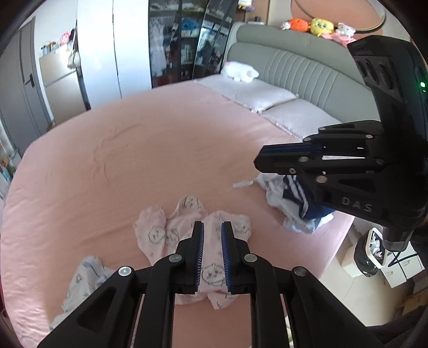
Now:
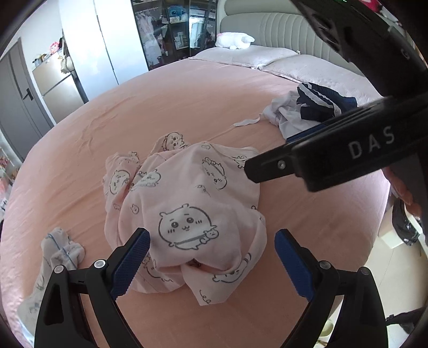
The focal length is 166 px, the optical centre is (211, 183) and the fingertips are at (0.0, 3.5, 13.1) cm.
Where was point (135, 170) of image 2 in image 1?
[165, 224]
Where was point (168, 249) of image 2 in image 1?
[206, 285]
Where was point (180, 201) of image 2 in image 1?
[209, 260]
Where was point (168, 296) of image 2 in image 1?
[191, 306]
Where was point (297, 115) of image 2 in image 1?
[281, 192]
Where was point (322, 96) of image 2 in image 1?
[300, 191]
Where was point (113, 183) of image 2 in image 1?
[153, 235]
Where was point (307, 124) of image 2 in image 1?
[285, 201]
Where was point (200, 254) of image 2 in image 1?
[222, 288]
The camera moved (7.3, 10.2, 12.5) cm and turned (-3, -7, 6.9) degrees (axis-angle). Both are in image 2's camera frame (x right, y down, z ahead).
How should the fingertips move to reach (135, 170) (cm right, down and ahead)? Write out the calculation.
Same point in image 1: (165, 224)
Lens distortion: too large to triangulate
Depth by eye ~ 22.9 cm
Right of the camera ~ -11.4 cm
Down from the camera ~ -1.9 cm
From the fingertips = (right, down, depth) - fingertips = (-11.4, -1.9, 22.9) - (0.0, 3.5, 13.1) = (-11.4, -5.4, 9.8) cm
Between the fingers? no
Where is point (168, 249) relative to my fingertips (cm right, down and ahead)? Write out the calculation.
Same point in image 1: (206, 285)
Lens distortion: large, but it has little effect on this depth
Corrected for the turn = (206, 285) rotated by (3, 7, -6.9) degrees = (238, 273)
Shift in x = 238 - 168 = 70 px
Pixels from centre = 238 - 211 = 27 px
Depth = (focal length * move right - pixels from centre * move ahead) / shift = (166 * 7.3 - 27 * 12.5) / 70 = (1211.8 - 337.5) / 70 = 874.3 / 70 = 12.5 cm
Right of the camera ~ -3.5 cm
Down from the camera ~ 5.4 cm
From the fingertips = (right, down, depth) - fingertips = (-3.5, 5.4, 12.5) - (0.0, 3.5, 13.1) = (-3.5, 1.9, -0.6) cm
Between the fingers? maybe
